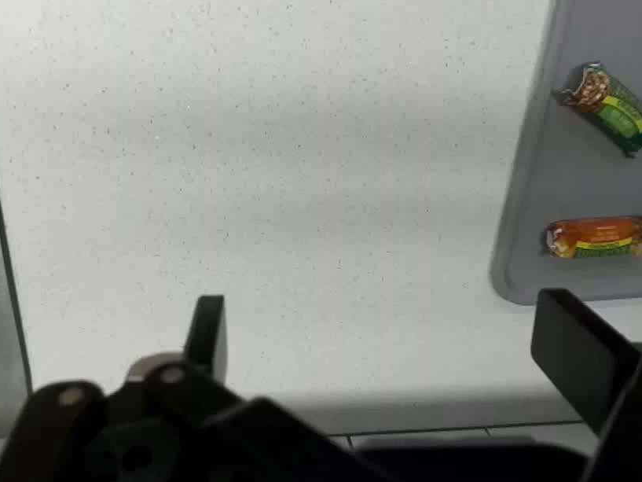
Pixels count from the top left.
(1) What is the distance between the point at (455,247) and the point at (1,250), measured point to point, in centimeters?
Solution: 49.1 centimeters.
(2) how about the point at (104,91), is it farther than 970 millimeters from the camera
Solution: No.
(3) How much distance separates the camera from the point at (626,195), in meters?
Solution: 0.684 meters.
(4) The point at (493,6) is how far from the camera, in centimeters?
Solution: 55.1 centimeters.
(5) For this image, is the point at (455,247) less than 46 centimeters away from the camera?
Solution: No.
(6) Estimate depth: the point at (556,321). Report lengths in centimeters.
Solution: 15.3 centimeters.
